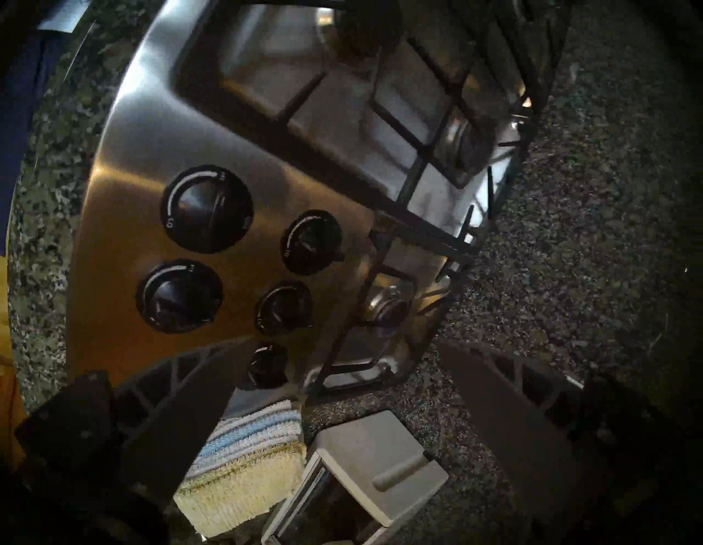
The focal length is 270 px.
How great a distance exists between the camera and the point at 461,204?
380mm

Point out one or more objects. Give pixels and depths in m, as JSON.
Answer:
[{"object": "black knobs", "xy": [207, 209], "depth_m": 0.192}, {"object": "toaster oven", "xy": [379, 467], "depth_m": 0.413}]

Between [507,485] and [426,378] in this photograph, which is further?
[426,378]

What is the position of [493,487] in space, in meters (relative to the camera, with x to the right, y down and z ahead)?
(0.264, 0.391, 0.402)

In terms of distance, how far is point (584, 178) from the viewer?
39.6 centimetres

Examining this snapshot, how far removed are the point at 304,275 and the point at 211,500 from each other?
0.254 meters

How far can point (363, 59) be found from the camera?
0.233 meters

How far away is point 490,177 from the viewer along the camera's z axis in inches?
15.76

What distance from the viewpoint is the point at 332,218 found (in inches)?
10.44

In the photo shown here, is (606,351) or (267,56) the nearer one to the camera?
(267,56)

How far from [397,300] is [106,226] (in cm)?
34.3

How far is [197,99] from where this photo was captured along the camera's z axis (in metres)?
0.145

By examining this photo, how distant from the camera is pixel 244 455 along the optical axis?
10.22 inches

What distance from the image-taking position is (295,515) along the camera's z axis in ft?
1.391

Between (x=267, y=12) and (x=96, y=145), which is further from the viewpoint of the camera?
(x=267, y=12)

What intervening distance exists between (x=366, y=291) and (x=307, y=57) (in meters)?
0.240

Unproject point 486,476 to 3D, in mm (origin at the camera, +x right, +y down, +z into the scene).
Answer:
(254, 376, 416)

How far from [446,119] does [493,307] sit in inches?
13.73
